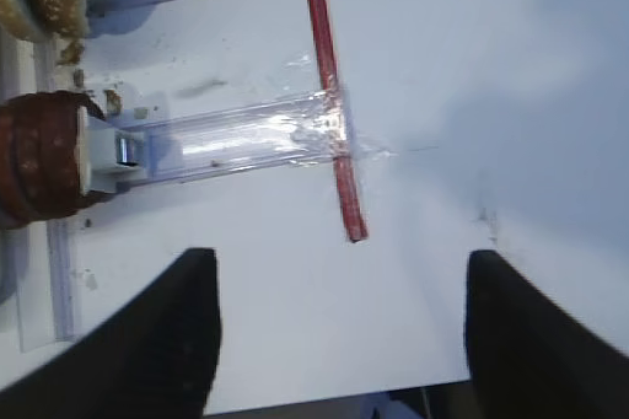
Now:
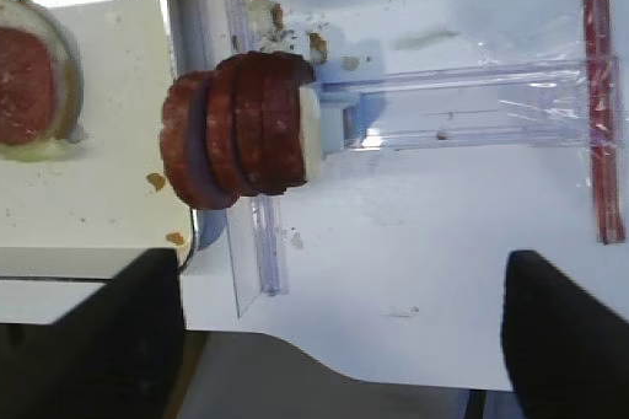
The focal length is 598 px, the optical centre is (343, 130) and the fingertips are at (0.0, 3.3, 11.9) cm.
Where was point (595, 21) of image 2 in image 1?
[325, 64]
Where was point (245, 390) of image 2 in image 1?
out of view
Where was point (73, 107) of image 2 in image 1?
out of view
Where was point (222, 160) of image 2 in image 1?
[2, 172]
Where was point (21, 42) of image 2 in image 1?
out of view
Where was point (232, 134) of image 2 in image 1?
[12, 148]
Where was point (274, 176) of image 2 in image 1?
[52, 191]
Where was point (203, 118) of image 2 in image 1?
out of view
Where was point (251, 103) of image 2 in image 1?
[31, 122]
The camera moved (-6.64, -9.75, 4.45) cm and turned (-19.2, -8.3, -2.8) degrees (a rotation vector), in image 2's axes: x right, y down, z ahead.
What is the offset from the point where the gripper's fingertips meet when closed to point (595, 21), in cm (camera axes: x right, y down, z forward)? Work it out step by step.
Same point in image 1: (325, 64)
Lens distortion: small
Without the rotation = (325, 64) rotated by (19.2, 8.3, 2.8) degrees = (424, -155)
Shift in y = -155 - 21 = -176 px
Pixels from centre = -155 - 130 = -285 px
Depth = (focal length · move down - pixels from centre · move ahead) / shift = (598 · (-9.75) - (-285) · 4.45) / (-176) = (-5830.5 - (-1268.25)) / (-176) = -4562.25 / (-176) = 25.9 cm
Right of the camera = (x - centre x) · depth / focal length = (595 - 343) · 25.9 / 598 = 10.9 cm
Down from the camera = (y - centre y) · depth / focal length = (21 - 130) · 25.9 / 598 = -4.7 cm
From the fingertips = (right, down, depth) - fingertips = (10.9, -4.7, 25.9) - (0.0, 3.3, 11.9) = (10.9, -8.0, 14.0) cm
If I closed now, would that point be between the fingertips? no
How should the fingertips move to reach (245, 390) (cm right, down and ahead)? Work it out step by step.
Same point in image 1: out of view, so can't triangulate
Estimated depth ≈ 34.1 cm
Right of the camera = (x - centre x) · depth / focal length = (245 - 343) · 34.1 / 598 = -5.6 cm
Down from the camera = (y - centre y) · depth / focal length = (390 - 130) · 34.1 / 598 = 14.8 cm
From the fingertips = (right, down, depth) - fingertips = (-5.6, 14.8, 34.1) - (0.0, 3.3, 11.9) = (-5.6, 11.5, 22.2) cm
If I closed now, would that point be between the fingertips? no
